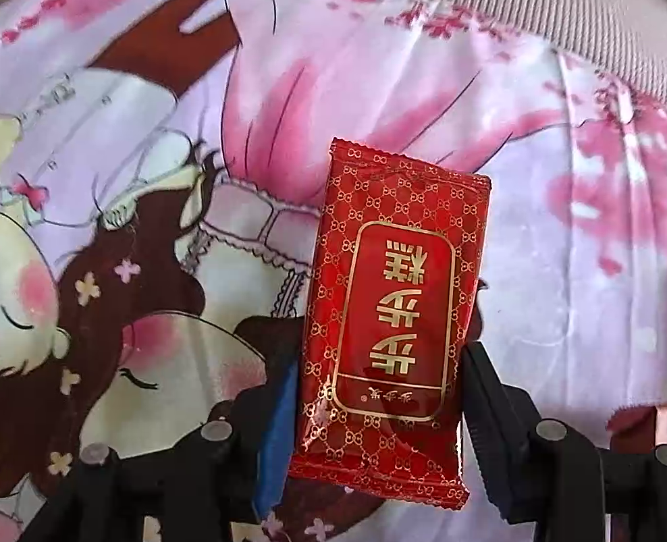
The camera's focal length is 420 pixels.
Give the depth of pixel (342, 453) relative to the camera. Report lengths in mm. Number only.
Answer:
110
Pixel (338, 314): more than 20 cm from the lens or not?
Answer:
no
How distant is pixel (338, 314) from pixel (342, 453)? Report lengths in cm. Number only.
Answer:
4
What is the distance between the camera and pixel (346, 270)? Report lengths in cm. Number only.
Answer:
13
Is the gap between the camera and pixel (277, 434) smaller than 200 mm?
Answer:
yes
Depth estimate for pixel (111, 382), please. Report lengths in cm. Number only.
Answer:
15
